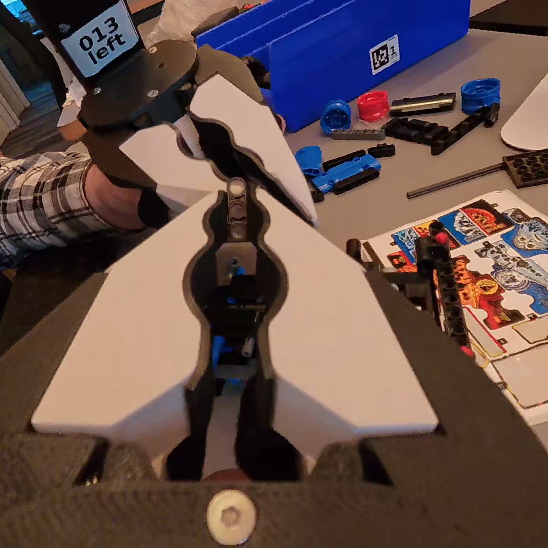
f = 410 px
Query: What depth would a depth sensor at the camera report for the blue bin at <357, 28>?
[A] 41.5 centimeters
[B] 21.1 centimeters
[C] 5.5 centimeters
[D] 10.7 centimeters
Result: [A]
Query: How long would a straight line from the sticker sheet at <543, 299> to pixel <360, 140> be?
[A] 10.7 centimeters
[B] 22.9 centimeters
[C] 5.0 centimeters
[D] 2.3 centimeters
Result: [B]
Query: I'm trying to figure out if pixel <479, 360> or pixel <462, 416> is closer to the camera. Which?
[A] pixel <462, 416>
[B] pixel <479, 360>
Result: [A]
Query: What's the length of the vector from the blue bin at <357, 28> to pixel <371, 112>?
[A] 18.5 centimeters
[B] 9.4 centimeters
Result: [B]
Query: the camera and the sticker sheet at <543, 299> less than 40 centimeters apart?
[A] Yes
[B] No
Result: [A]
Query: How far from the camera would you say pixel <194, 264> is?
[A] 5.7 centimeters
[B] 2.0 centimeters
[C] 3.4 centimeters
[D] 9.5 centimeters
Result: [D]
